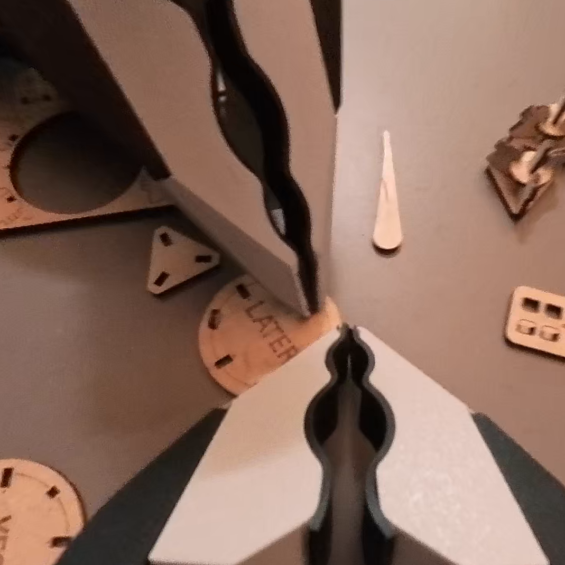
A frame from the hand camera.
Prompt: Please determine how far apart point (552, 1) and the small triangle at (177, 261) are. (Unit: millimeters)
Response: ~235 millimeters

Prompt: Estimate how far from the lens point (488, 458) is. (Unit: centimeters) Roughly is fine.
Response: ~7 centimeters

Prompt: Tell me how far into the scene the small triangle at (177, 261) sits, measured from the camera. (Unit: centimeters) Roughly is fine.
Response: ~18 centimeters

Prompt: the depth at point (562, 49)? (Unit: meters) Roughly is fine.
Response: ~0.22 meters

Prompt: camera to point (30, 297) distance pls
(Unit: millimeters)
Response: ~180 millimeters

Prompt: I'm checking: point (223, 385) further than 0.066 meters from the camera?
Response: yes

